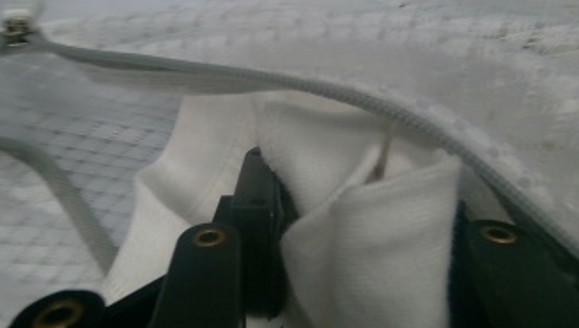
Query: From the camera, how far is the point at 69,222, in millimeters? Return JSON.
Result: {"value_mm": 133}
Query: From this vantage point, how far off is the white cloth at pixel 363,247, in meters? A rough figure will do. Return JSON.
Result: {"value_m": 0.07}
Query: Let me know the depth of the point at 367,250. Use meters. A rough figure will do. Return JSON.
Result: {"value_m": 0.07}
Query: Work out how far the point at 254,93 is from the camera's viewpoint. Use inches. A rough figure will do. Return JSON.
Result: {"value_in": 5}
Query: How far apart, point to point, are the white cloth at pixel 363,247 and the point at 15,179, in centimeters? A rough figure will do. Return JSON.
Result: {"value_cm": 13}
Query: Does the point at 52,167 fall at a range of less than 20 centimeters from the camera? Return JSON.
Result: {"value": true}
